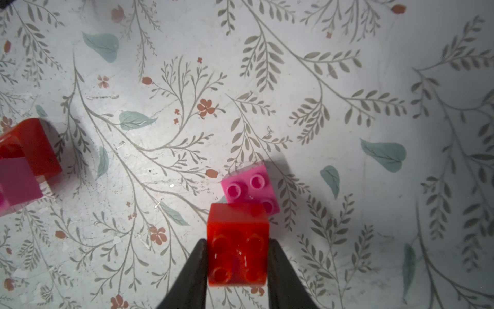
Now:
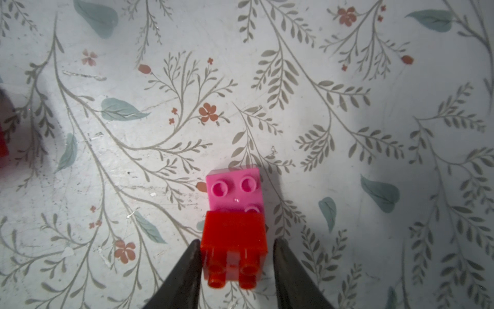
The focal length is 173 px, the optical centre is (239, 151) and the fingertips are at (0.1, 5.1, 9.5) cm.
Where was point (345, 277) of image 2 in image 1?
[356, 238]
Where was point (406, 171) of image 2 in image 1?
[411, 126]
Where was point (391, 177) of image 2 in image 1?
[394, 136]
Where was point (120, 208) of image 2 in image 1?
[148, 201]
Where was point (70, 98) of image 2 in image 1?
[96, 118]
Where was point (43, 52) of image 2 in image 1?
[69, 85]
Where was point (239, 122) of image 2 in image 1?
[234, 110]
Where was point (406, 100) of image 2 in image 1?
[402, 53]
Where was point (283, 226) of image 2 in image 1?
[289, 198]
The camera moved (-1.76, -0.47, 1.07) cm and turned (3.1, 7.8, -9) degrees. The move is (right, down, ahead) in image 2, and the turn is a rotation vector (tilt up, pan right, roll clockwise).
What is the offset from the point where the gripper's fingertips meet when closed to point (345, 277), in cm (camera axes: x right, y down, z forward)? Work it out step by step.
Match in image 1: (356, 238)
Lens distortion: small
With the camera's turn undone = (356, 238) rotated by (-3.1, -7.8, 9) degrees = (313, 258)
Disparity in x = 313 − 345 = -32 px
Pixels from centre = 313 − 239 = 74 px
Depth = (focal length × move right − pixels from centre × move ahead) / disparity = (173 × (-1.76) − 74 × 1.07) / (-32) = (-304.48 − 79.18) / (-32) = -383.66 / (-32) = 12.0 cm
Right of the camera ≈ 7.4 cm
Down from the camera ≈ 8.1 cm
Offset = (right, down, depth) − fingertips = (7.4, 8.1, 12.0) − (0.1, 5.1, 9.5) = (7.3, 3.0, 2.5) cm
Between the fingers? no
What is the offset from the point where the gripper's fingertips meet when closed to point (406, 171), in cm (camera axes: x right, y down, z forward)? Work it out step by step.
Match in image 1: (411, 126)
Lens distortion: small
With the camera's turn undone = (411, 126) rotated by (-3.1, -7.8, 9) degrees = (370, 160)
Disparity in x = 370 − 406 = -36 px
Pixels from centre = 370 − 239 = 131 px
Depth = (focal length × move right − pixels from centre × move ahead) / disparity = (173 × (-1.76) − 131 × 1.07) / (-36) = (-304.48 − 140.17) / (-36) = -444.65 / (-36) = 12.4 cm
Right of the camera = (x − centre x) × depth / focal length = (406 − 239) × 12.4 / 173 = 12.0 cm
Down from the camera = (y − centre y) × depth / focal length = (171 − 151) × 12.4 / 173 = 1.4 cm
Offset = (right, down, depth) − fingertips = (12.0, 1.4, 12.4) − (0.1, 5.1, 9.5) = (11.9, -3.7, 2.9) cm
Between the fingers? no
